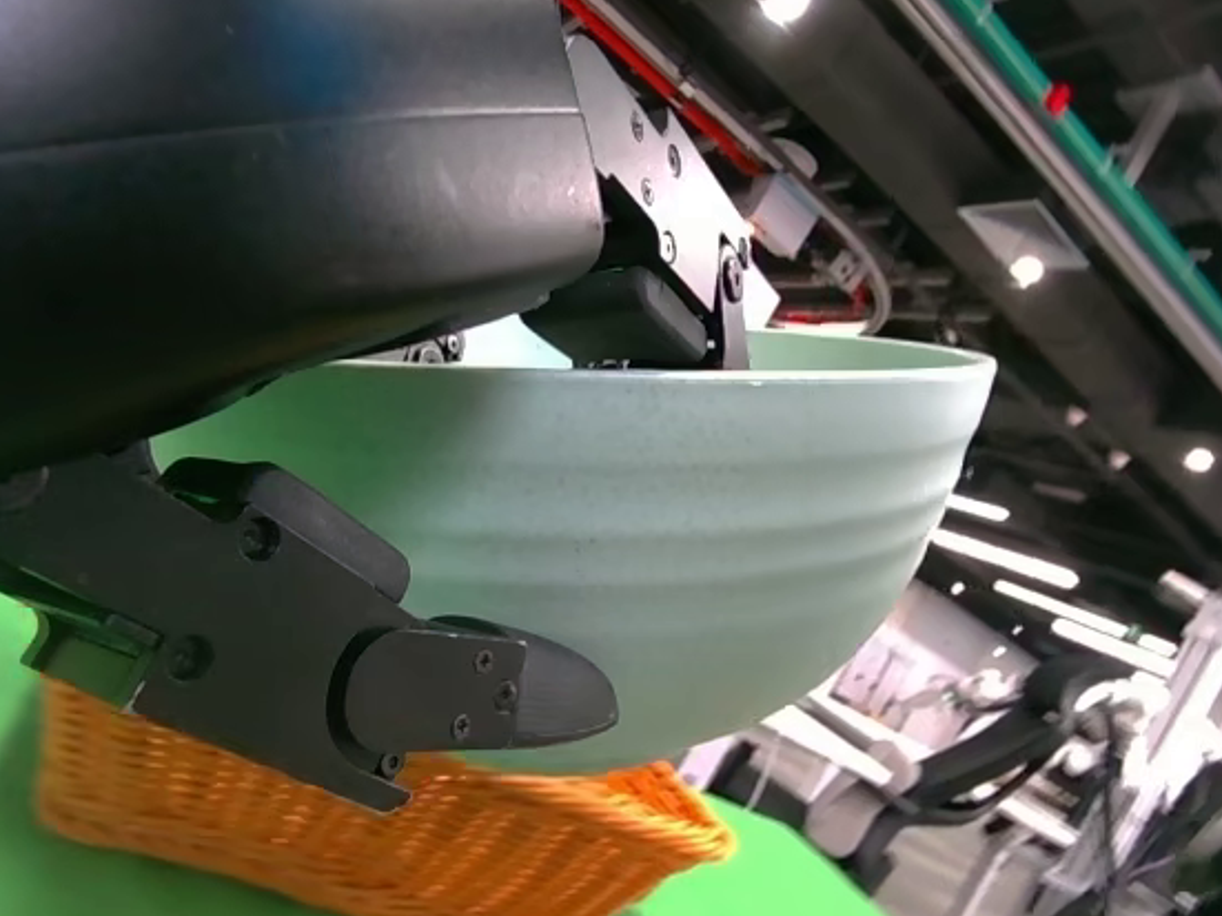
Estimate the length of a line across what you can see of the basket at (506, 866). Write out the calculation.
True size ≈ 23.9 cm
Opposite edges: (40, 784), (674, 873)
Size in the image = √((674 − 40)² + (873 − 784)²) = 640 px
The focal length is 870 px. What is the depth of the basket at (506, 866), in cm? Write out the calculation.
Distance from the camera = focal length × true size ÷ size in the image = 870 × 23.9 ÷ 640 = 32.5 cm
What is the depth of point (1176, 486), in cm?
531.1
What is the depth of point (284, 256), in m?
0.07
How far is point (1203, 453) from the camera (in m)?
4.89
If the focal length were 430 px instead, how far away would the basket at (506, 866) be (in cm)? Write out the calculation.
Distance from the camera = focal length × true size ÷ size in the image = 430 × 23.9 ÷ 640 = 16.1 cm
